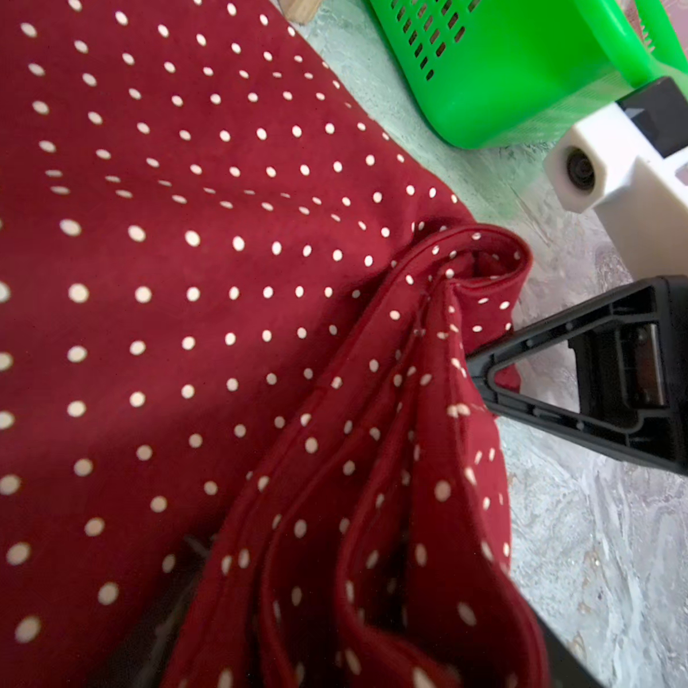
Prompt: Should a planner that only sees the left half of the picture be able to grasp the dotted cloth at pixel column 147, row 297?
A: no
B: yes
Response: B: yes

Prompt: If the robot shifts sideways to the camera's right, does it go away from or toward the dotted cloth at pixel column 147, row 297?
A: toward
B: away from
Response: B: away from

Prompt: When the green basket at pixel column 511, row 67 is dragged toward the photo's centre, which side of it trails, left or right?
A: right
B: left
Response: A: right

